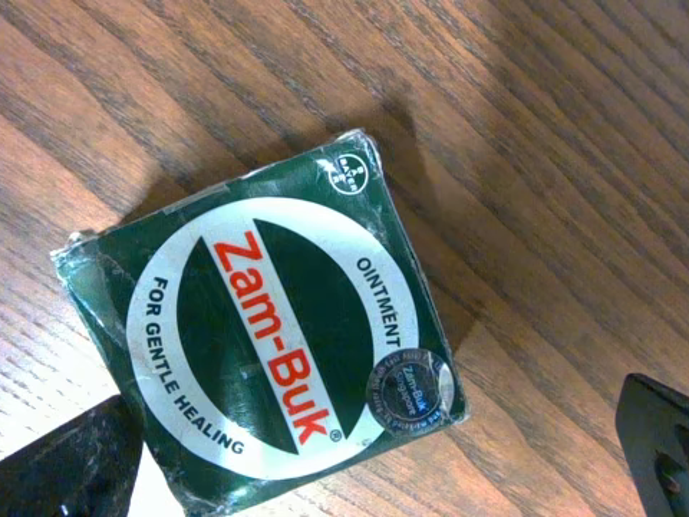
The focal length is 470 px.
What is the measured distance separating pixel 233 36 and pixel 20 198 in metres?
0.061

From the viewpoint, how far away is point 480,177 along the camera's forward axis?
11.1 cm

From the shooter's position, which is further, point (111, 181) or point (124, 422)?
point (111, 181)

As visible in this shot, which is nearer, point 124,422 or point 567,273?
point 124,422

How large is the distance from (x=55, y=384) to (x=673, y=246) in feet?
0.521

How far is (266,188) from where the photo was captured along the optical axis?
0.086 m

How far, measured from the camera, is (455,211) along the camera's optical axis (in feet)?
0.369

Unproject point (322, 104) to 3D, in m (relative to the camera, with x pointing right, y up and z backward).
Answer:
(-0.005, 0.036, -0.108)

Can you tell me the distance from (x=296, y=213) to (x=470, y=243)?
49 millimetres

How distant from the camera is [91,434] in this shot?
0.258 ft

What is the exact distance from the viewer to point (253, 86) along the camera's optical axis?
107mm

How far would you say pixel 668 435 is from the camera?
2.86 inches

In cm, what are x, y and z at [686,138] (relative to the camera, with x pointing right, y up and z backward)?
(8.6, 3.0, -11.2)

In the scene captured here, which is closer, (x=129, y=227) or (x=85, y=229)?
(x=129, y=227)

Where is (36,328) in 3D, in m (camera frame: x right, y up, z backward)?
(-0.073, -0.016, -0.113)

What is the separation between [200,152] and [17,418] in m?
0.079

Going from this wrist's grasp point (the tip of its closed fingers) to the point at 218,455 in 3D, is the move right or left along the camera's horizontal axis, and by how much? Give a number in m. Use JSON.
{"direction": "left", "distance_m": 0.029}

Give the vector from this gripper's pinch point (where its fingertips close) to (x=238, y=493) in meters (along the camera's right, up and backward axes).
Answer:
(-0.025, -0.011, 0.003)

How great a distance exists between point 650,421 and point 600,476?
6.0 cm

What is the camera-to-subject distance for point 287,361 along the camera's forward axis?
0.292ft

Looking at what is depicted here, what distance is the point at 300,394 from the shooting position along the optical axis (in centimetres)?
9.0

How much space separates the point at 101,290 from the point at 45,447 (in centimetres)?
2.7

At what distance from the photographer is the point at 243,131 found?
0.108m

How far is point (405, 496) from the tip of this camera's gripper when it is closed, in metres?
0.042

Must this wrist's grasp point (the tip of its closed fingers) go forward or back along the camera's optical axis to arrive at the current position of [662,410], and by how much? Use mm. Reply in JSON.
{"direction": "back", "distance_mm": 19}
